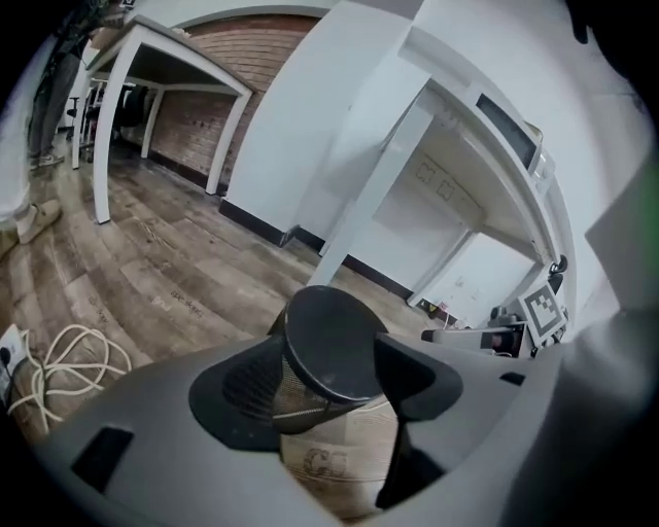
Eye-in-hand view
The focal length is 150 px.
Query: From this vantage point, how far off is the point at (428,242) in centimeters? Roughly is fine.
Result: 89
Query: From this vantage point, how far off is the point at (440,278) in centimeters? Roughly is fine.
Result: 92
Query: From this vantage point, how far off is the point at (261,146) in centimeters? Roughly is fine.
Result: 62
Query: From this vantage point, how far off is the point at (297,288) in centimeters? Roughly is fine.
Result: 65
